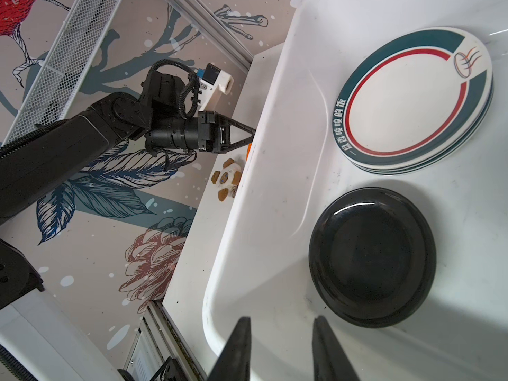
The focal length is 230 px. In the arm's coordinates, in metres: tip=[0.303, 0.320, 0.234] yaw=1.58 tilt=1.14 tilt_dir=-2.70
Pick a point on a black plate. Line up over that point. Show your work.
Black plate: pixel (372, 255)
Spot straight below the gripper: (423, 327)
Offset right in the picture ≈ -0.033 m
Offset up in the picture ≈ 0.073 m
Picture right, in the arm's axes = (cos(yaw), sin(yaw)) = (cos(1.58), sin(1.58)) = (-0.009, 1.000)
Picture up, in the arm's axes = (-sin(yaw), cos(yaw)) = (-1.000, -0.009)
Move = offset right × picture right + offset up × picture up = -0.033 × (-0.009, 1.000) + 0.073 × (-1.000, -0.009) = (-0.073, -0.034) m
Target = tip + move = (0.303, 0.320) + (-0.073, -0.034) = (0.230, 0.286) m
Distance to move = √((-0.073)² + (-0.034)²) = 0.081 m
Lined up already (within 0.02 m)? 0.081 ≥ 0.02, so no
